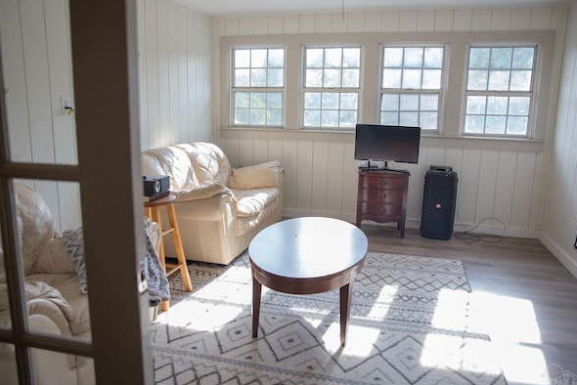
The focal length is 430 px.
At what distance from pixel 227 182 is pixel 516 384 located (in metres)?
3.28

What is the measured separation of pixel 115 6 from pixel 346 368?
206cm

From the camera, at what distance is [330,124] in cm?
501

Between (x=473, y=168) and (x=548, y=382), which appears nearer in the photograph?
(x=548, y=382)

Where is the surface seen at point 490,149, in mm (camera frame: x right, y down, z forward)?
(2139, -461, 4573)

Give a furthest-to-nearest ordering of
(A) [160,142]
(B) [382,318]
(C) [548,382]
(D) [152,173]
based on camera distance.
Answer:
(A) [160,142], (D) [152,173], (B) [382,318], (C) [548,382]

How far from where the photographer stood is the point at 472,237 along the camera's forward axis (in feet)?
15.0

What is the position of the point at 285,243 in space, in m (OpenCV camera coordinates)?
(-0.02, 0.33, 2.73)

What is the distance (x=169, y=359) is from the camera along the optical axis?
2.28m

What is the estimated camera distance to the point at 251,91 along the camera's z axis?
514 centimetres

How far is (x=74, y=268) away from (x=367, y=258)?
249cm

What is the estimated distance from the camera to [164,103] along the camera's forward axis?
4.17 m

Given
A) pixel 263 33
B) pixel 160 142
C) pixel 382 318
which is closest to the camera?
pixel 382 318

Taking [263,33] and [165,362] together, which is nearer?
[165,362]

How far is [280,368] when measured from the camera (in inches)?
87.9

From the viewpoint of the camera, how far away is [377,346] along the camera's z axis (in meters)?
2.46

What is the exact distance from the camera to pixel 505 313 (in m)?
2.91

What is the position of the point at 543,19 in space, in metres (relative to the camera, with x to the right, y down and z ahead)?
(2.52, -1.71, 4.26)

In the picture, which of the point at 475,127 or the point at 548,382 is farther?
the point at 475,127

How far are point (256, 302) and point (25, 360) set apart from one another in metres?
1.70

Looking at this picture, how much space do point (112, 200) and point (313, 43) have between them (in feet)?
14.6

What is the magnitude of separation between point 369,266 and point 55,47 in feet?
9.41

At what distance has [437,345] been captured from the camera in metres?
2.48
